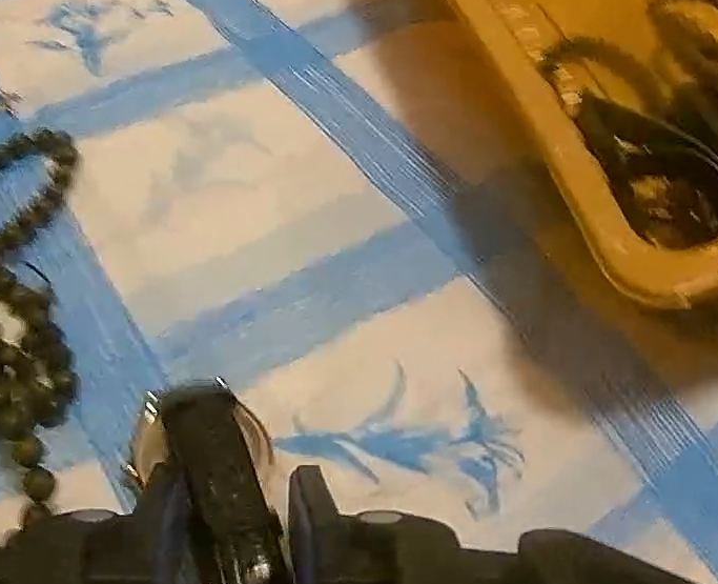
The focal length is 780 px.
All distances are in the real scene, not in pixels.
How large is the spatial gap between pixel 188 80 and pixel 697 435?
0.706ft

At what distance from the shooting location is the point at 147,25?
303 millimetres

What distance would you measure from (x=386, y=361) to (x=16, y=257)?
11.6 cm

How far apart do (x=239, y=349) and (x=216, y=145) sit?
0.276 feet

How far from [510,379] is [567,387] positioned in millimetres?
17

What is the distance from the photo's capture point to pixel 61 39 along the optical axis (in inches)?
11.52

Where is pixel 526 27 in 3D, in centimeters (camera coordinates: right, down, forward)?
(7.6, -11.5, 32.7)

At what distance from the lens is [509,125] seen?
0.943 ft

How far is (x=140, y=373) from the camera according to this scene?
8.02 inches

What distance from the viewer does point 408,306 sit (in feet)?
0.751

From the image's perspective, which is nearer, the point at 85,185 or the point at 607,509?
the point at 607,509

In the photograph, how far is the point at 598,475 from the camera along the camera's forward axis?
0.201m

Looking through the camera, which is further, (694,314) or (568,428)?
(694,314)

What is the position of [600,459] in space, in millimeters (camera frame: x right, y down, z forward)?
(67, 45, 204)

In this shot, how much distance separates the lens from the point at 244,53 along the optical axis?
297mm

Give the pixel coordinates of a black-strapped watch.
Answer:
(225,497)

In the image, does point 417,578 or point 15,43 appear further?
point 15,43

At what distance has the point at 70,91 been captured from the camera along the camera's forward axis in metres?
0.273
